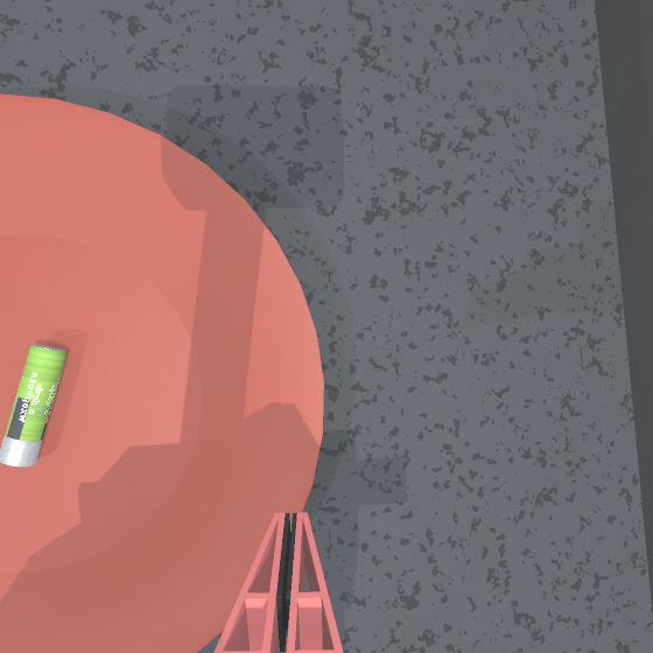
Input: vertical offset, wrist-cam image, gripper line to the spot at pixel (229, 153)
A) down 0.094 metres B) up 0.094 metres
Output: B
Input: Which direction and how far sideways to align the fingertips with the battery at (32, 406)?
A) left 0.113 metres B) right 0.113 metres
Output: A
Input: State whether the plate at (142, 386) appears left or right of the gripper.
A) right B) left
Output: B
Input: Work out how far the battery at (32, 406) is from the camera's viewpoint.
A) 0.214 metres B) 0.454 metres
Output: A
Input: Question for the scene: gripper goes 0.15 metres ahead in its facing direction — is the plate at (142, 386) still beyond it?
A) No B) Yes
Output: A
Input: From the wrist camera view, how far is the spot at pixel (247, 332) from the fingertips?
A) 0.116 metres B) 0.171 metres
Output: A
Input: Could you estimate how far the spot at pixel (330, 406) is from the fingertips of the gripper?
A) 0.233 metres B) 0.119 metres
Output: B
